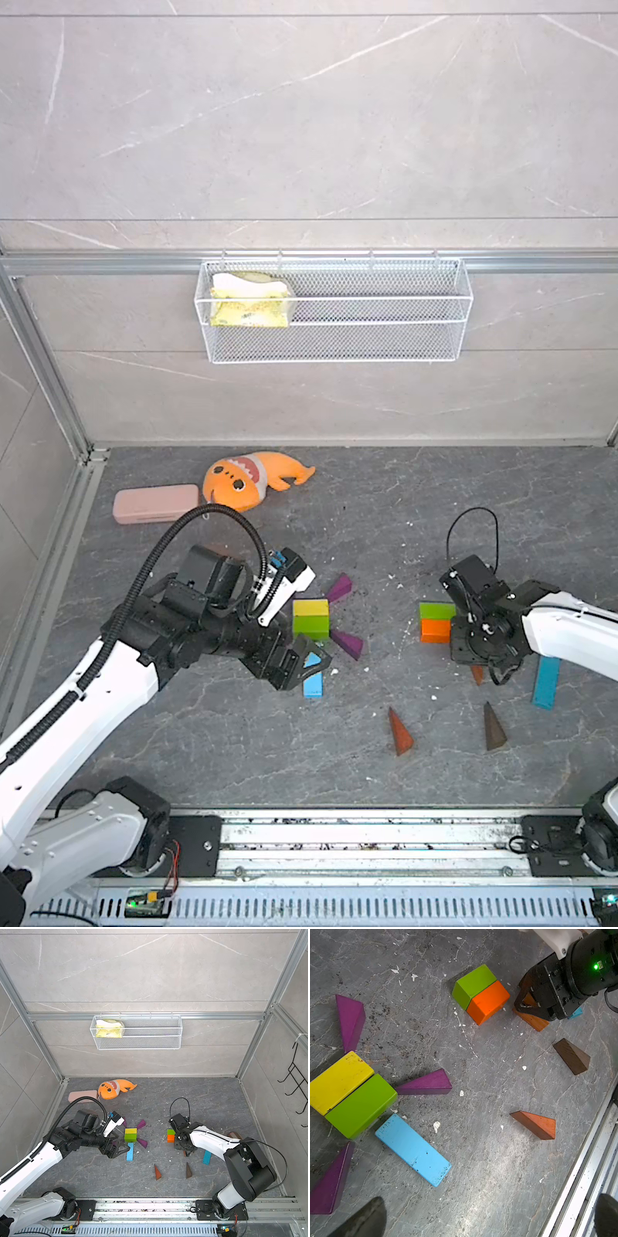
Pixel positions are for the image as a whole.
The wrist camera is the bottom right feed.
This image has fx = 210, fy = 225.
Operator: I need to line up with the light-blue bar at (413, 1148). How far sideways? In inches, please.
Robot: Something like 3.3 inches to the left.
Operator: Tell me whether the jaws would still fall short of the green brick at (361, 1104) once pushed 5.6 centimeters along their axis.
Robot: yep
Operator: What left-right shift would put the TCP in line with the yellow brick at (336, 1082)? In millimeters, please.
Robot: Something like 149 millimeters to the left.
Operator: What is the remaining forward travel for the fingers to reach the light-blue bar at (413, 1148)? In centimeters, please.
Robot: About 11.7 centimeters along the axis.
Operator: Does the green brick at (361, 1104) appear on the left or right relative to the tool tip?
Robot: That's left.
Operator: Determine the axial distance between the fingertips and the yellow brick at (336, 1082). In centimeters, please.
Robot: Close to 12.3 centimeters.
